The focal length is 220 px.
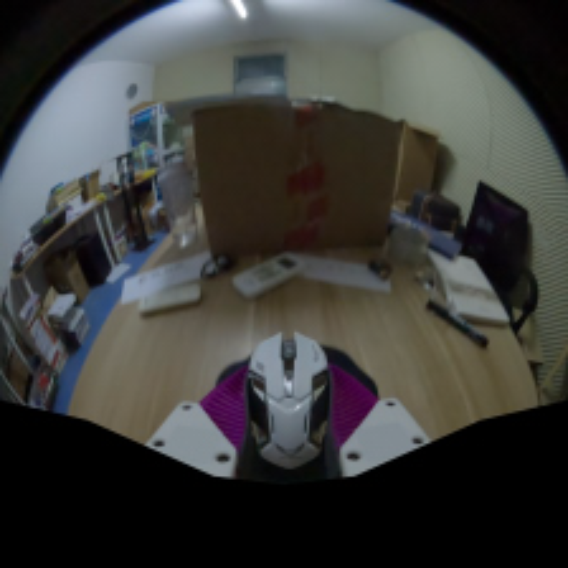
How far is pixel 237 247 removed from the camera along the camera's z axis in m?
0.449

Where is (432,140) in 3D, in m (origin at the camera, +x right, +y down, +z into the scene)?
(1.362, -1.314, 1.345)

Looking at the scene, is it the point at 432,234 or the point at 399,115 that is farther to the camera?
the point at 399,115

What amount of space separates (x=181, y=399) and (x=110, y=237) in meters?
2.365

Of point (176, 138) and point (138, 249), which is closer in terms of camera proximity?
point (138, 249)

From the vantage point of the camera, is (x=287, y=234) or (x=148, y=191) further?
(x=148, y=191)

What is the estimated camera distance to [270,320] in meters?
0.321

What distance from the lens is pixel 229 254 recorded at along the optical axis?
0.448 m

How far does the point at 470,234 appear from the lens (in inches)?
34.93

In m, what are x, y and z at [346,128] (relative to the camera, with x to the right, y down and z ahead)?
(0.116, -0.291, 0.328)

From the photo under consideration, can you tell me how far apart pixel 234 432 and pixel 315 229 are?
1.367 feet

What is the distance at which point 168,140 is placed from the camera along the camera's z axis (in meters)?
2.510

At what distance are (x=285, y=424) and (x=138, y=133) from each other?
3745 mm

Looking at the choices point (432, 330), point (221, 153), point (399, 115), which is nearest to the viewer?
point (432, 330)

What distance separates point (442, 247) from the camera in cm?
46.1

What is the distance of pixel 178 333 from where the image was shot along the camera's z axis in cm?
29.7

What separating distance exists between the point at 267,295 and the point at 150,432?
0.904ft

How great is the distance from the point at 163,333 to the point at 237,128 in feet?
1.173

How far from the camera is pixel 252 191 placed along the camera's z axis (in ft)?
1.254

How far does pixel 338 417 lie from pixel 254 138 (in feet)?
1.312

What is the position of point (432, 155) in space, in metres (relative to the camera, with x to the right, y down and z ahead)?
(1.378, -1.188, 1.443)

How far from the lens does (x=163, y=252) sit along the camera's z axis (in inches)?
19.88

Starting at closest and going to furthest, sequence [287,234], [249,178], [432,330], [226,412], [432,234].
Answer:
[226,412] < [432,330] < [249,178] < [287,234] < [432,234]
